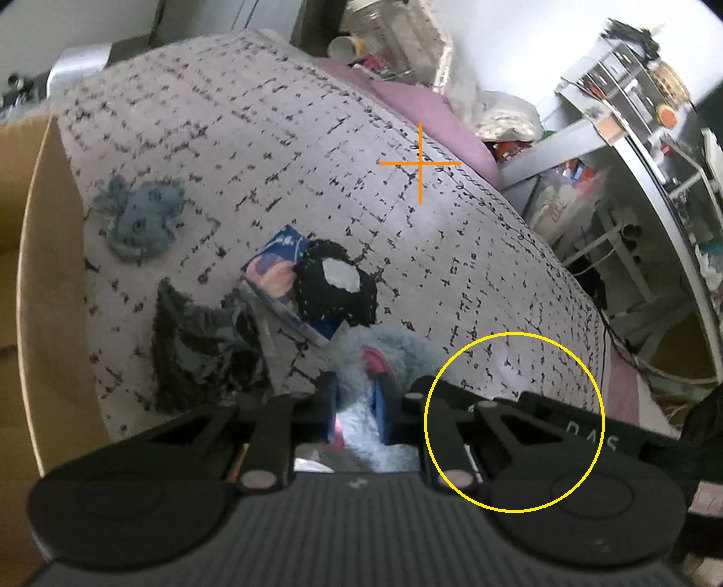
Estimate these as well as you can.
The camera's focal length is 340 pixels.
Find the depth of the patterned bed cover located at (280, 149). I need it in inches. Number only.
11.0
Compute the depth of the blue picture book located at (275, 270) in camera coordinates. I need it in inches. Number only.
8.0
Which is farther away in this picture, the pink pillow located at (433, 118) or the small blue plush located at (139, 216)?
pink pillow
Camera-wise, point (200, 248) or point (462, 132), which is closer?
point (200, 248)
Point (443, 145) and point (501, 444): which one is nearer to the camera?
point (501, 444)
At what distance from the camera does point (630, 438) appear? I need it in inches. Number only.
3.2
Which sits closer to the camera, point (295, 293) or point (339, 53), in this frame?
point (295, 293)
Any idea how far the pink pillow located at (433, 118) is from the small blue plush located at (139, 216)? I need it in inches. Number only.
18.2
